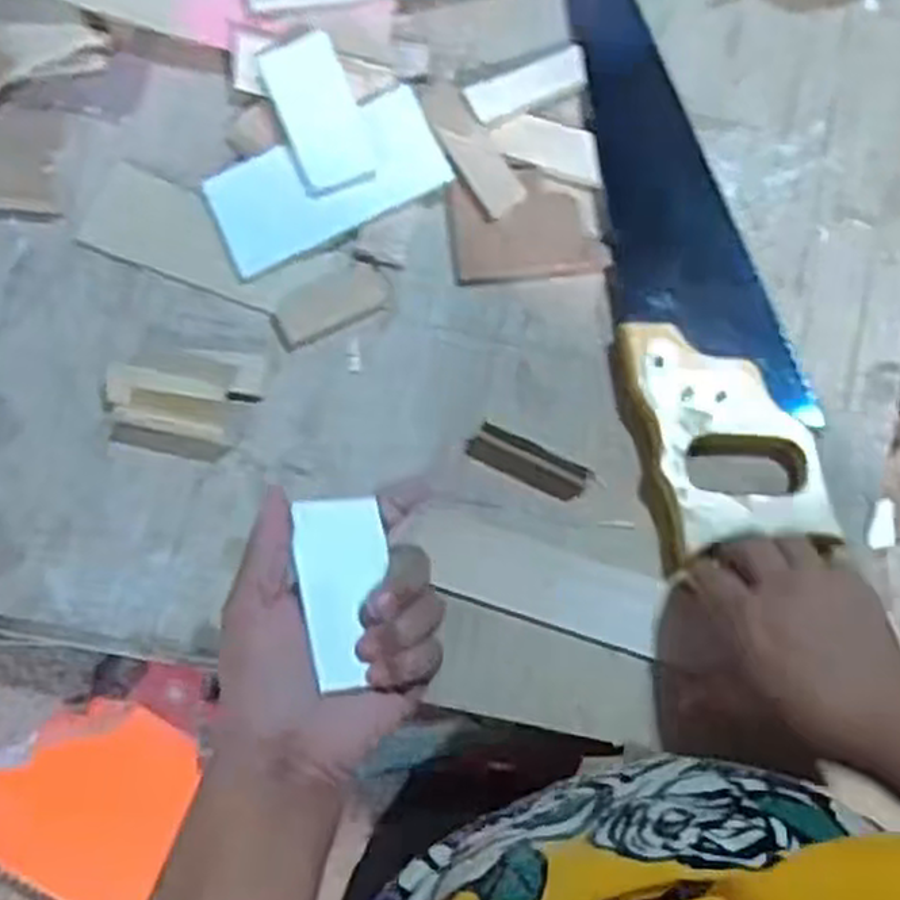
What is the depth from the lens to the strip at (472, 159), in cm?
59.4
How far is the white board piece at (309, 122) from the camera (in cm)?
58.3
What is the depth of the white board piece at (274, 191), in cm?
59.0
